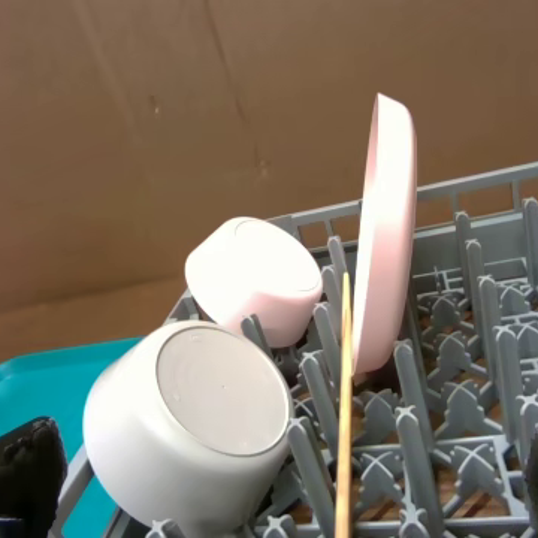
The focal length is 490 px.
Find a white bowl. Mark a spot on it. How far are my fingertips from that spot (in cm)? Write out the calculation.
Where the fingertips would meet: pixel (292, 445), depth ≈ 9.5 cm
White bowl: pixel (189, 410), depth ≈ 23.6 cm
Ahead = object depth - fingertip depth = 23.6 - 9.5 = 14.1 cm
Right of the fingertips ≈ -5.0 cm
Down from the fingertips ≈ 3.5 cm
Distance = √(ahead² + right² + down²) = √(14.1² + (-5.0)² + 3.5²) = 15.4 cm
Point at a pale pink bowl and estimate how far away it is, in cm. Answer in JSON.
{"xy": [384, 241], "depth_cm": 23.8}
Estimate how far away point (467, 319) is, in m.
0.407
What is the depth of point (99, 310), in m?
0.676
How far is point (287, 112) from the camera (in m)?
0.566
